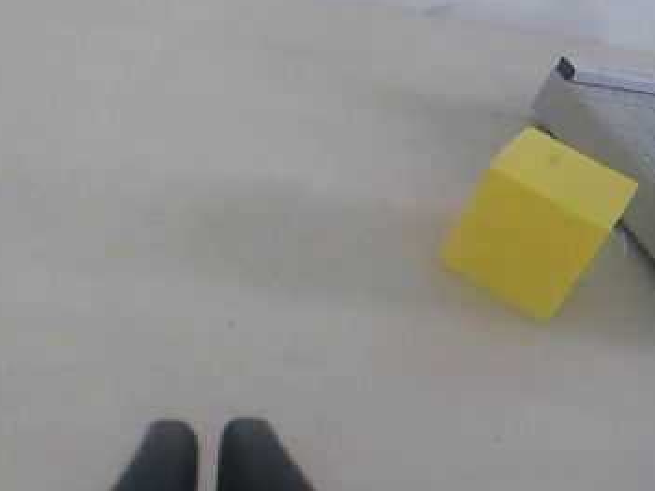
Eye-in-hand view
1. Which side of the yellow cube seen at x=546, y=204 do I nudge, left or right, so it ends up farther from the middle of the image?
left
2. Measuring x from the photo's centre, increasing to the left, is the yellow cube seen at x=546, y=204's horizontal error positive or negative?
negative
